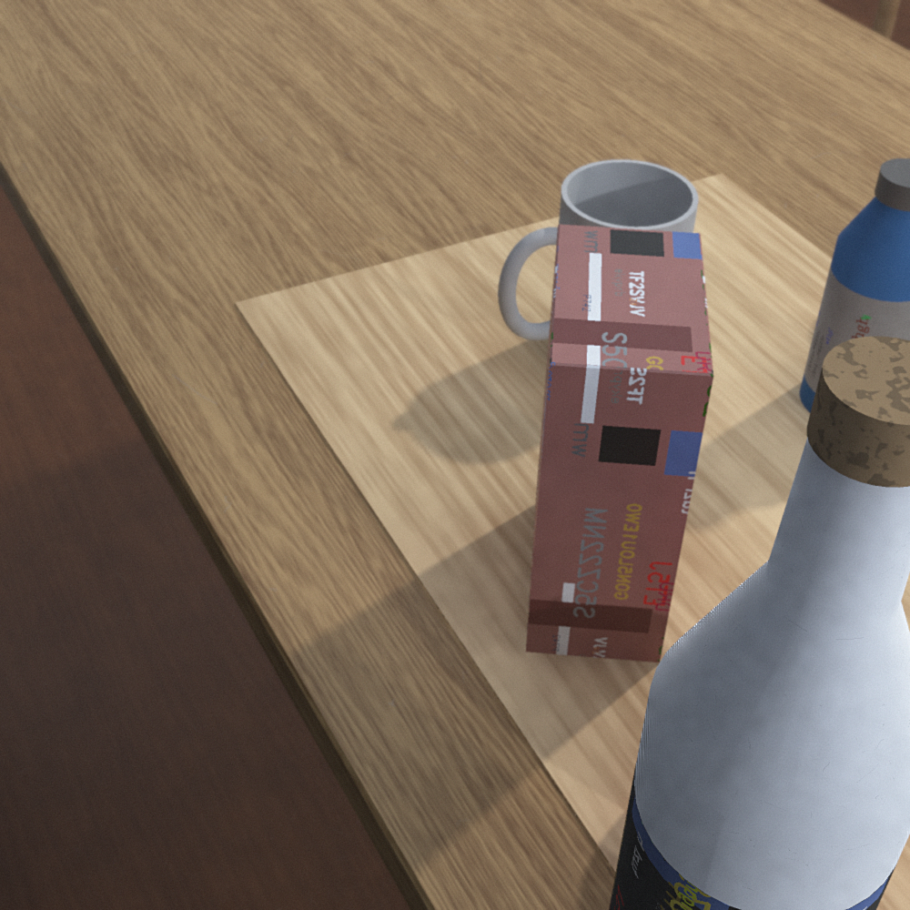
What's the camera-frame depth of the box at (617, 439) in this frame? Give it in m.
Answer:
Roughly 0.514m from the viewpoint.
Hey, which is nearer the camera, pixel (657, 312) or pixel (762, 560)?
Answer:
Closer: pixel (657, 312)
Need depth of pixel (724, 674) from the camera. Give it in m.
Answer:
Roughly 0.323m from the viewpoint.
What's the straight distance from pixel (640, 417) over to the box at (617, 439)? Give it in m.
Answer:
Just about 0.014m.
